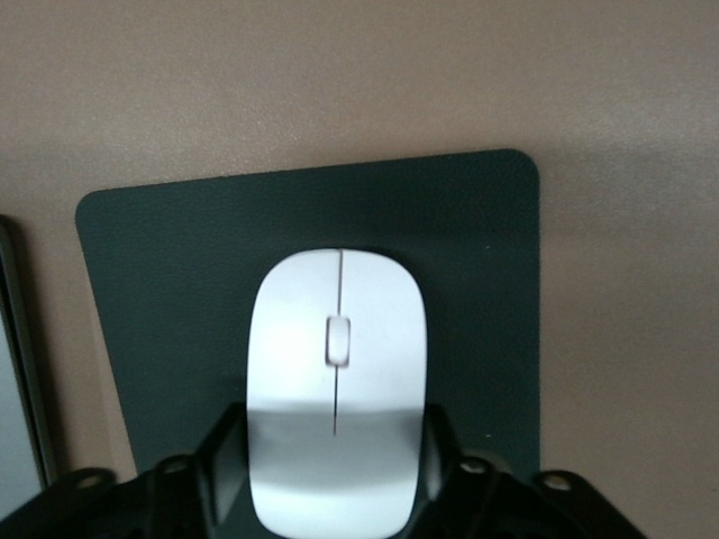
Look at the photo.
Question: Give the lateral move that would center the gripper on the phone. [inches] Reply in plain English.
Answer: For the phone: 4.7in left.

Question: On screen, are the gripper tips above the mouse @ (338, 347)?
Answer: No.

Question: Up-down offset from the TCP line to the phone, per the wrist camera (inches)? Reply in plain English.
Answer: Around 0.6in down, I think.

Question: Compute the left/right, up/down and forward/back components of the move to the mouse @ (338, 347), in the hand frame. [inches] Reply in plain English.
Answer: 0.1in right, 1.7in up and 1.0in back, relative to the hand.

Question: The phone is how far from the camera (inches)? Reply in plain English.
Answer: 6.6in, roughly.

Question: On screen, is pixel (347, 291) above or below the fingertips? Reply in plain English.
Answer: Pixel (347, 291) appears above the fingertips in the frame.

